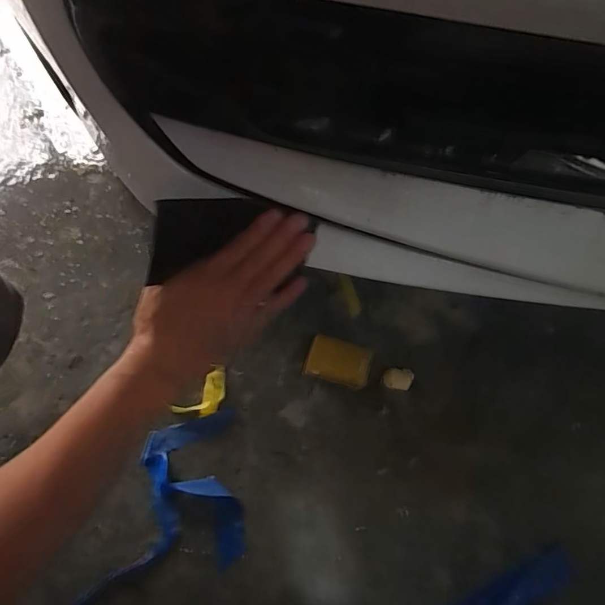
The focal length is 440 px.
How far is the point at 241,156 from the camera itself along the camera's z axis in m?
0.334

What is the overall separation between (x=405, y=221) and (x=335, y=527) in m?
0.333

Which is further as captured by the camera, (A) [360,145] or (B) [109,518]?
(B) [109,518]

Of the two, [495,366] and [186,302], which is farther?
[495,366]

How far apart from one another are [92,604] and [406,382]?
16.07 inches

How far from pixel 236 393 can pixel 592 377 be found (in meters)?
0.433

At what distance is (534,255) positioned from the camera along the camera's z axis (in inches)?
12.41

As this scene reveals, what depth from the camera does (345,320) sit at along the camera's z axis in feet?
1.917

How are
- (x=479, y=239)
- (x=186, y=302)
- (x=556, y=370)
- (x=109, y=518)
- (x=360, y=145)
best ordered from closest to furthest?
(x=360, y=145) → (x=479, y=239) → (x=186, y=302) → (x=109, y=518) → (x=556, y=370)

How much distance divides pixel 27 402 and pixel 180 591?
0.959 feet

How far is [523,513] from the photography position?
1.490ft

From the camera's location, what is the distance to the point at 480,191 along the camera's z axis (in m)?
0.307

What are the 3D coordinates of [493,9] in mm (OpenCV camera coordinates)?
(69, -106, 158)

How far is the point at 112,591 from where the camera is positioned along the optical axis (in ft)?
1.462

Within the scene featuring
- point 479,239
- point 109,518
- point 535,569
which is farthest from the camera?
point 109,518

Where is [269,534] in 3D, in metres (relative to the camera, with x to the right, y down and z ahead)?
(-0.035, 0.246, 0.463)

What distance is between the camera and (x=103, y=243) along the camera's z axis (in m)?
0.658

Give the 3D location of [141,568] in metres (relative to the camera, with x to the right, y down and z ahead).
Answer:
(-0.167, 0.276, 0.451)

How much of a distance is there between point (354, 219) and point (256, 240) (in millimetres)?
82

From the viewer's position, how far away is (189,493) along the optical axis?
0.467m

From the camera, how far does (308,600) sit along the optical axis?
434 millimetres

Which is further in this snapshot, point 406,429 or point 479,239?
point 406,429

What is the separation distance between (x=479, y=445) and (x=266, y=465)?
0.800 ft
